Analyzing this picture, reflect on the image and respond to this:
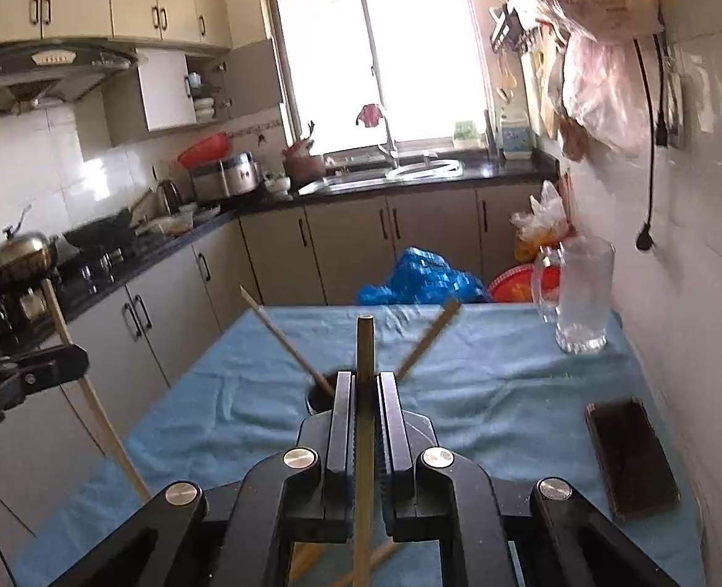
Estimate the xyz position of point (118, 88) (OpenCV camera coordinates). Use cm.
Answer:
(-116.8, -98.0, 135.2)

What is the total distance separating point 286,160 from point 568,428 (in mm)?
1889

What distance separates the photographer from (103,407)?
96.7 cm

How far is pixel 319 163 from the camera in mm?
1962

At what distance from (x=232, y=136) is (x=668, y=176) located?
225.5 centimetres

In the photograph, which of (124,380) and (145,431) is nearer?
(145,431)

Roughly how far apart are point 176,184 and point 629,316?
7.146 feet

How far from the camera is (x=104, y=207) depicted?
1.509 m

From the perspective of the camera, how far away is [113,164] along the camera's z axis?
60.65 inches

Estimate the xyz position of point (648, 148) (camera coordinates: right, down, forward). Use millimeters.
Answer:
(508, -251, 488)

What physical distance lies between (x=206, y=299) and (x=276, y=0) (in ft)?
6.012

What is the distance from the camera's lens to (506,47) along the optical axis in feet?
4.721

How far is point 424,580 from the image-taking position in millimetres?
253

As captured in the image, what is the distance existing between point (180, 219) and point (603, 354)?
61.76 inches

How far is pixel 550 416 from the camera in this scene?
395 mm

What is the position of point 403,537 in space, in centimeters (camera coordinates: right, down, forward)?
(0.9, 5.0, 6.5)

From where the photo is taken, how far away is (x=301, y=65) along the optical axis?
195.1 centimetres

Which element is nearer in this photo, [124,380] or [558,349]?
[558,349]

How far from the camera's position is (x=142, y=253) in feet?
4.173

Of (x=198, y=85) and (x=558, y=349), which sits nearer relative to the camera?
(x=558, y=349)

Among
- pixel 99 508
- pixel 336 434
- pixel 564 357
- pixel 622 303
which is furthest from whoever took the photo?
pixel 622 303

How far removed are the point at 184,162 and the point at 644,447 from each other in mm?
2298

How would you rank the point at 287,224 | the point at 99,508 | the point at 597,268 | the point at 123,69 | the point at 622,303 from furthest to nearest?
1. the point at 287,224
2. the point at 123,69
3. the point at 622,303
4. the point at 597,268
5. the point at 99,508
